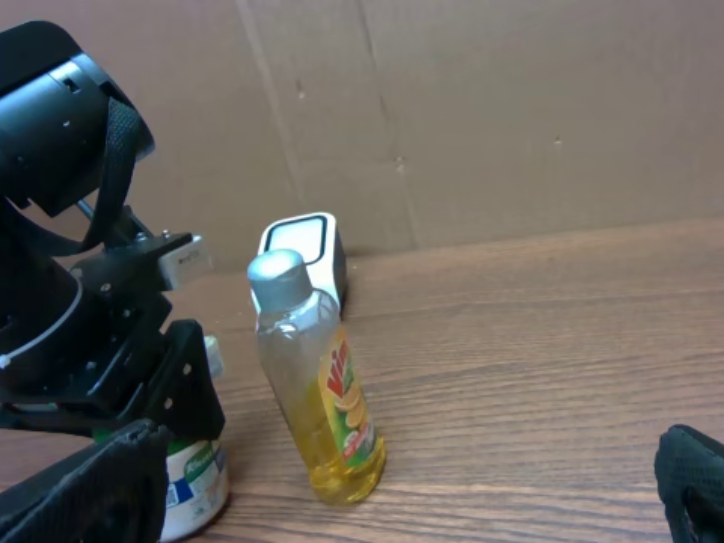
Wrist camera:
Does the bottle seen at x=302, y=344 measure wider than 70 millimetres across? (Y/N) N
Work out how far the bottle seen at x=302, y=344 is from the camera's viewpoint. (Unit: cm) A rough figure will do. 26
